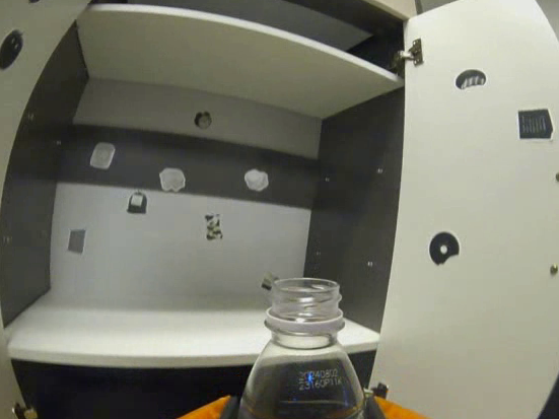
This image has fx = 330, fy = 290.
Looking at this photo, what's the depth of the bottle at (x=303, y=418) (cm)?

About 9.5 centimeters.

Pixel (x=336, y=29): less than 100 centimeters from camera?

Yes.

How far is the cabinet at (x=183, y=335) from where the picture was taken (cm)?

About 35.3 centimeters.

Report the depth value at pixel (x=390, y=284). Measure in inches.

About 15.3 inches.

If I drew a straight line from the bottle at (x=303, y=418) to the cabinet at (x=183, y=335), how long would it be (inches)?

About 11.8 inches.

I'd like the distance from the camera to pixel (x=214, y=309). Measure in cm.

About 48.0 centimeters.

